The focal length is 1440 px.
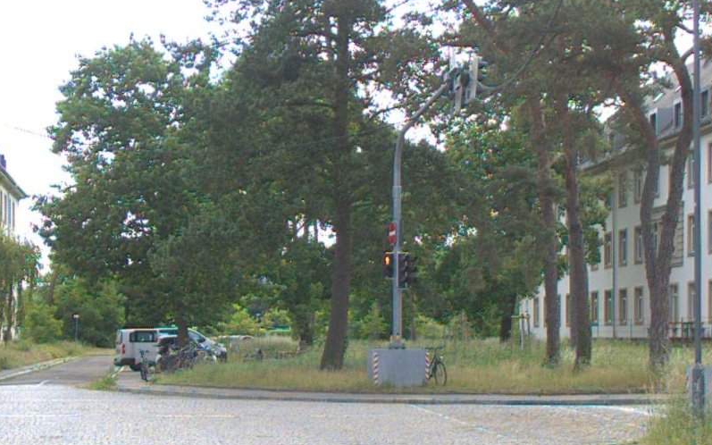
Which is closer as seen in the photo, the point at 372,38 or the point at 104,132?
the point at 372,38

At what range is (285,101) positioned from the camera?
149 ft

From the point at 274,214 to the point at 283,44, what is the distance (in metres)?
4.70

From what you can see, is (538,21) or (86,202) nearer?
(538,21)

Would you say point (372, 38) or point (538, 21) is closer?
point (538, 21)

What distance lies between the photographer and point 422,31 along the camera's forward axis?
40414 mm

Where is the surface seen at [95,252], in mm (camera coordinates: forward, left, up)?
(56170, 10250, -1073)

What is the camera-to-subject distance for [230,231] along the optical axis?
1593 inches

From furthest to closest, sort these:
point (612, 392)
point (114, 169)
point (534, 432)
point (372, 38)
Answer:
point (114, 169)
point (372, 38)
point (612, 392)
point (534, 432)

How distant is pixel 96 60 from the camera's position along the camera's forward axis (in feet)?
193

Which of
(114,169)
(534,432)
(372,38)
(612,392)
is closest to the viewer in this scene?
(534,432)

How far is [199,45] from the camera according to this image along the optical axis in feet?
149

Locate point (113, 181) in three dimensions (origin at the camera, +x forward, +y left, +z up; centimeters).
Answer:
(5567, 938, 154)

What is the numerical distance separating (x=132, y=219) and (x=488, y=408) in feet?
99.5

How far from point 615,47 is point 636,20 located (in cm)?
100

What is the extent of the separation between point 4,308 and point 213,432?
45527 millimetres

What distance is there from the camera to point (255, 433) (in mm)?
22503

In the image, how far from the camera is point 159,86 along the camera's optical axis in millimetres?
59637

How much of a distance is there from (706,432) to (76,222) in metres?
46.3

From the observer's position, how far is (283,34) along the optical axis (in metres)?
41.9

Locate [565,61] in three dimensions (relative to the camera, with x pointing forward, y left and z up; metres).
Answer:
(37.74, -5.24, 3.87)

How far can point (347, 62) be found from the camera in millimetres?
42266

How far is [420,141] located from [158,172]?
15.9 metres
